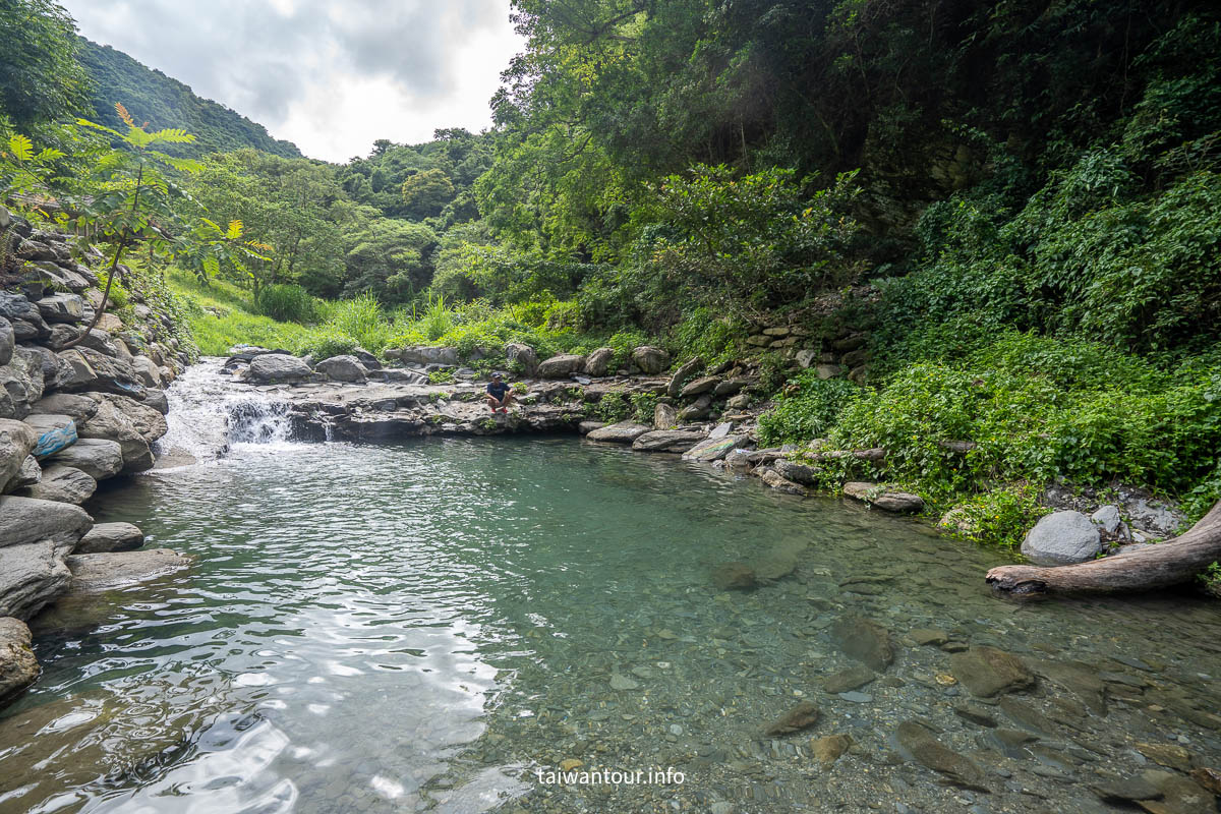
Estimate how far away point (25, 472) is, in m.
4.449
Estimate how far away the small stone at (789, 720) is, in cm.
255.7
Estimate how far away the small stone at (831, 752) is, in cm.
236.3
